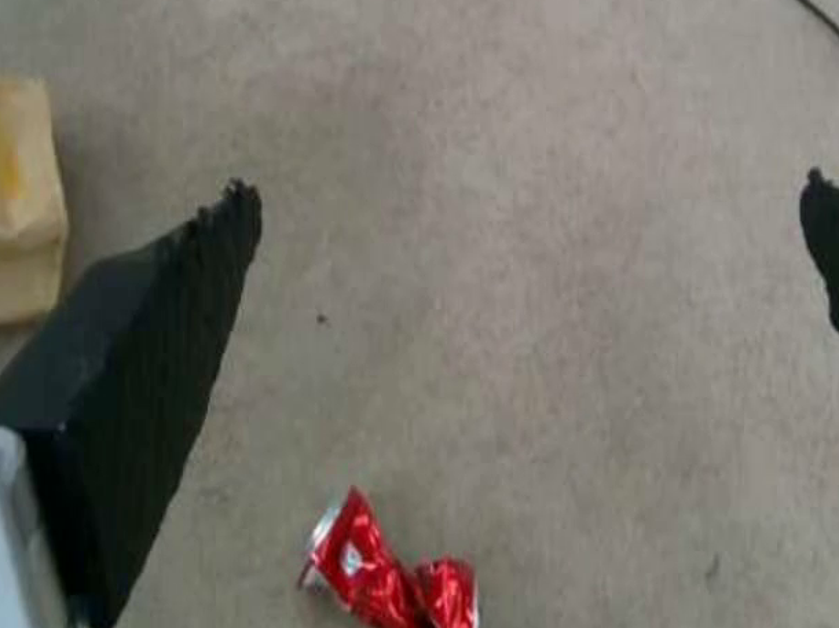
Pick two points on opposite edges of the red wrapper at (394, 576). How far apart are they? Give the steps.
Actual size ≈ 10.3 cm
Endpoints: (316, 529), (478, 627)
Size in the image = √((478 - 316)² + (627 - 529)²) = 189 px
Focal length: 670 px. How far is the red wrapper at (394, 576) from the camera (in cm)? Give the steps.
Depth = focal length · actual size / size in the image = 670 · 10.3 / 189 = 36.5 cm
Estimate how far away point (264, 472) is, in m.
0.452
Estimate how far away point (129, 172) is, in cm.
57.1
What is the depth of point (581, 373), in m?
0.523
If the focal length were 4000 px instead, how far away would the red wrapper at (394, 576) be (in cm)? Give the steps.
Depth = focal length · actual size / size in the image = 4000 · 10.3 / 189 = 218.0 cm
